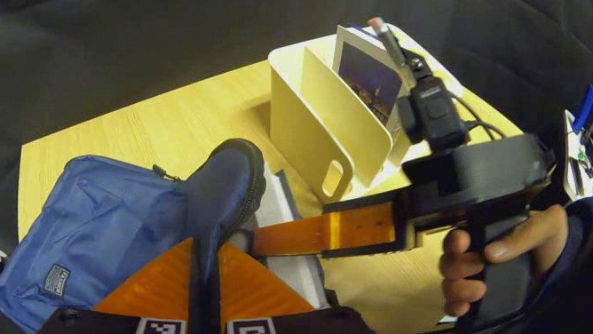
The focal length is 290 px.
Q: Which of these is closer to the viewer: pixel (167, 0) or pixel (112, 326)?
A: pixel (167, 0)
B: pixel (112, 326)
A: B
Q: What's the distance from my viewpoint to pixel (133, 316)?
A: 2.7in
B: 1.7in
C: 6.7in
D: 4.2in
A: A
Q: Estimate the distance that separates pixel (39, 217) and pixel (112, 326).
A: 6.6in
B: 13.4in
A: B
Q: Is pixel (39, 217) more remote from the camera than pixel (67, 83)?
A: No
B: Yes
A: A
Q: Depth of pixel (193, 70) from the viewer?
A: 42.2in
B: 12.6in
C: 23.1in
D: 77.3in
A: C
Q: What distance is pixel (159, 127) from the camera at?
A: 37.4in
B: 20.9in
A: B
Q: Not the pixel distance, the real one: how far is pixel (133, 316) from pixel (193, 70)?
A: 24.8in
B: 13.3in
A: A
